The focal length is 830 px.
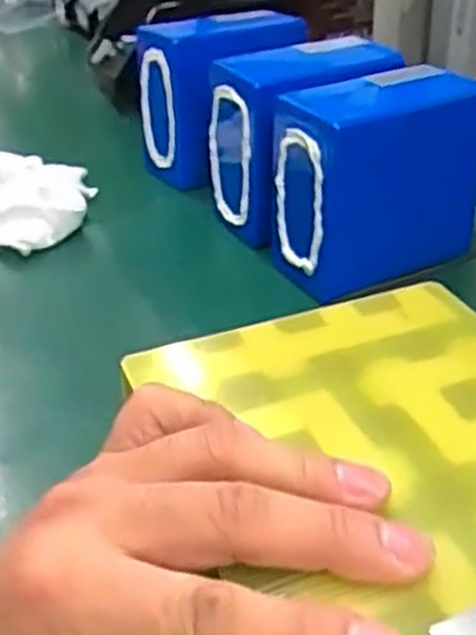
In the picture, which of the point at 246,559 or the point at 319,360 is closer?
the point at 246,559

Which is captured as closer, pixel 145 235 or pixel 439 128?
pixel 439 128

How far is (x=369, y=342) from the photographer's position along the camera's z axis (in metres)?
0.318

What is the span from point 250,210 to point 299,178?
8.9 centimetres

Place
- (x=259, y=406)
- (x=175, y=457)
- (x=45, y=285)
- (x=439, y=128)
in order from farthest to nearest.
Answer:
(x=45, y=285), (x=439, y=128), (x=259, y=406), (x=175, y=457)

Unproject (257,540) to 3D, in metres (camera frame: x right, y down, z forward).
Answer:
(0.005, 0.055, 0.217)

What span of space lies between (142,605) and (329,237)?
0.425m

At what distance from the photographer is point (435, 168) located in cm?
58.8

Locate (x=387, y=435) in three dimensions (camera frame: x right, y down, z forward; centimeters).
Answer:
(4.9, 3.8, 27.3)

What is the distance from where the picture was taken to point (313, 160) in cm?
57.0

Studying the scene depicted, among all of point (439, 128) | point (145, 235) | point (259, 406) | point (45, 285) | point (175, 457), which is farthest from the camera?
point (145, 235)

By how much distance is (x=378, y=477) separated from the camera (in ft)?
0.809

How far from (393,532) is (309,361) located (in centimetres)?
9.4

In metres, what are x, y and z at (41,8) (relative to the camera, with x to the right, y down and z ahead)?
(-0.381, -0.597, 1.565)

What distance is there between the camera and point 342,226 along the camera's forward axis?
23.40 inches

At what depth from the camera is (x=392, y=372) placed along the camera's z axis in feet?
0.987

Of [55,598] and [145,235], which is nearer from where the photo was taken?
[55,598]

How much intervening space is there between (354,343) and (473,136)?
0.346 m

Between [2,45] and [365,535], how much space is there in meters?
1.495

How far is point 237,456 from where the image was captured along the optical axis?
23.7 cm

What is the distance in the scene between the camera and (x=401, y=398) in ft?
0.946

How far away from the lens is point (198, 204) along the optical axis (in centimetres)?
76.0

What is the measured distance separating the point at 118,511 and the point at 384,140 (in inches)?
15.36
